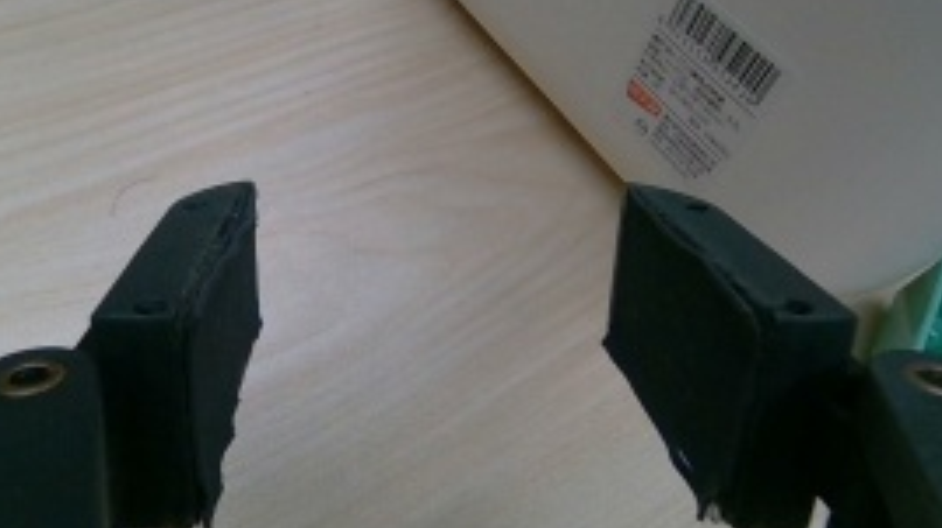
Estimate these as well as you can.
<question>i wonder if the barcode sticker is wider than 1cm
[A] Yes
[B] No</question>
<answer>[A]</answer>
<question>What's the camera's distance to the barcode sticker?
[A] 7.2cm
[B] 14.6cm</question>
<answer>[B]</answer>
